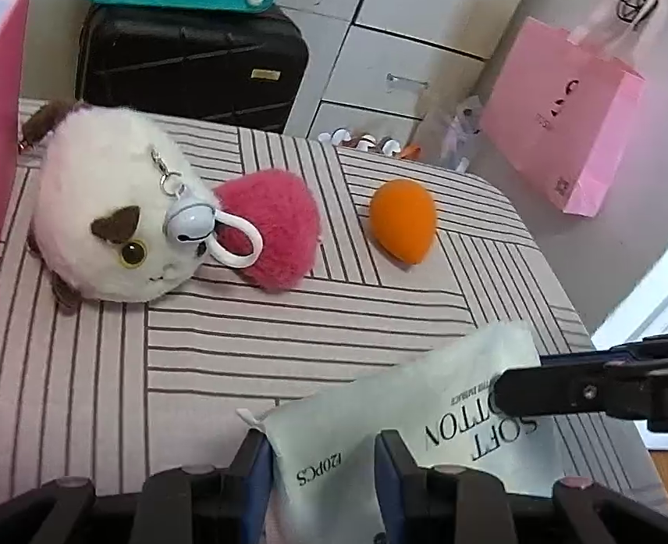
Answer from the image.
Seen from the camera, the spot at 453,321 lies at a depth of 30.7cm.
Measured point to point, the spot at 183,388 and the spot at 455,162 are 104.9cm apart.
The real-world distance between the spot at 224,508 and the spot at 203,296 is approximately 16.5cm.
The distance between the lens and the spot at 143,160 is 20.9cm.
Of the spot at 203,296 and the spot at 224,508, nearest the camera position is the spot at 224,508.
